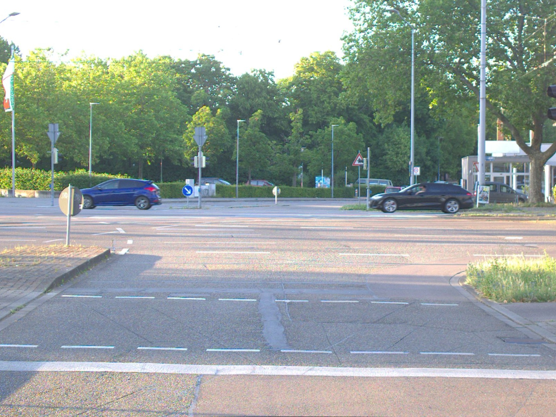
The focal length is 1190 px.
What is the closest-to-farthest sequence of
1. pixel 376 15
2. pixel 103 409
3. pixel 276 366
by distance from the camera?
pixel 103 409 → pixel 276 366 → pixel 376 15

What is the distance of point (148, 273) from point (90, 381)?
10423 mm

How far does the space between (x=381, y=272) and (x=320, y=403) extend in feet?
41.3

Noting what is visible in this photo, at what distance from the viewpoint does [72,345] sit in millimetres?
11695

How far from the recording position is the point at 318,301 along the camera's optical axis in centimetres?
1620

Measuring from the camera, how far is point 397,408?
28.2ft

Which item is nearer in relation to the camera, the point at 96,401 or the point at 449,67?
the point at 96,401

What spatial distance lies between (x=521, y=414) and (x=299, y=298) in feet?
26.2

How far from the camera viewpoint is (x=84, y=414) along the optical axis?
8175 mm

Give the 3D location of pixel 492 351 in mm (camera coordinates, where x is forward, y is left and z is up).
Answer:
(11940, -2149, -1427)

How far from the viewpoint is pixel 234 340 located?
1220 cm

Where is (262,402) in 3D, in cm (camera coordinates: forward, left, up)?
(879, 12, -142)

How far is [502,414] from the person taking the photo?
8.34 metres

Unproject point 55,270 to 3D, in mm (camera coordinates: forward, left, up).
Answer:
(18523, 3462, -951)

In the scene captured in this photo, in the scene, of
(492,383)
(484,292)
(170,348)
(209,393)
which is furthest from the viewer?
(484,292)

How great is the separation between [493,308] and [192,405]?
834cm

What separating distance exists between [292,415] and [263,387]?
3.63ft

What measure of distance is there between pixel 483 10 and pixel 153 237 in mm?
40233

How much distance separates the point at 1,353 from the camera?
1096 centimetres

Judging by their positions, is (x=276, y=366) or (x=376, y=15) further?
(x=376, y=15)

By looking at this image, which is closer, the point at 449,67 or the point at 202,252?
the point at 202,252

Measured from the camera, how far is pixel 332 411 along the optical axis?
8424 millimetres

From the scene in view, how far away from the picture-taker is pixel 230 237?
29927 millimetres
